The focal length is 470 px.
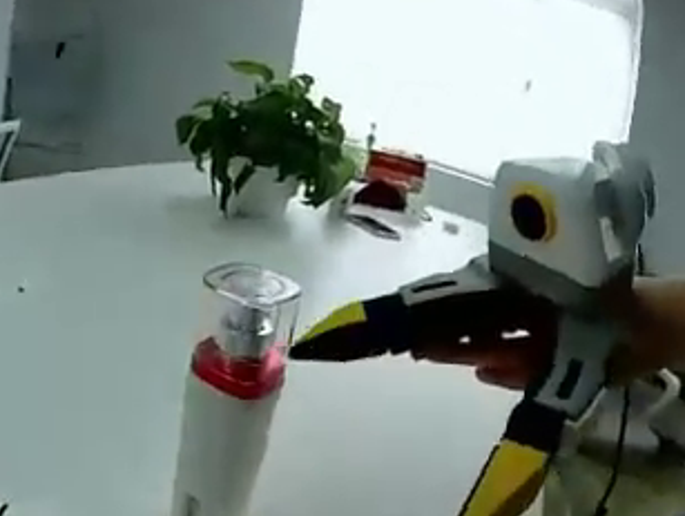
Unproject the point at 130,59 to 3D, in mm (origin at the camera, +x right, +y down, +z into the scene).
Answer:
(-1278, -1348, 2665)

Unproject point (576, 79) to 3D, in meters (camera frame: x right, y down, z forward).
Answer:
(1.259, -0.930, 2.104)

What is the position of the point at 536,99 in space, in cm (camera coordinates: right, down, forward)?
(103.5, -81.9, 219.6)

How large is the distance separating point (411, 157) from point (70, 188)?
1.18 meters

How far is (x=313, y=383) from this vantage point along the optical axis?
0.45m

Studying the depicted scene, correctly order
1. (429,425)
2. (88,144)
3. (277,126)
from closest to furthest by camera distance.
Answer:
1. (429,425)
2. (277,126)
3. (88,144)

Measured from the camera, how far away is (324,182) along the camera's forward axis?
3.421 feet

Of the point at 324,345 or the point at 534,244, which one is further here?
the point at 324,345

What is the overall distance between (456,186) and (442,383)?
1985mm

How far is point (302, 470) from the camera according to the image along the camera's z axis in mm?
327

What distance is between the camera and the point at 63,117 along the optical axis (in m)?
2.87

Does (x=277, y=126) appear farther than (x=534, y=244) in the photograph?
Yes

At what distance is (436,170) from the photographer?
2.39m

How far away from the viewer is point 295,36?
241.5cm

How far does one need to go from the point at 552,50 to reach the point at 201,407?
2.53 metres

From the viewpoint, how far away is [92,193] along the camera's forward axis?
0.94 metres

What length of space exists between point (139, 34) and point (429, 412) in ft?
9.87

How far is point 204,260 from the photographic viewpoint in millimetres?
695

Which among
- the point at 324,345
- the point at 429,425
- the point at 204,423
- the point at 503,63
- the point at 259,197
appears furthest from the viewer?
the point at 503,63

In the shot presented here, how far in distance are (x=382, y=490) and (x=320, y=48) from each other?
249.8 centimetres

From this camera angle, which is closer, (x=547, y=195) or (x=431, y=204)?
(x=547, y=195)

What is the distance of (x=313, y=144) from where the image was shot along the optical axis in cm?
93.4

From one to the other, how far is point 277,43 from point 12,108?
228.7cm
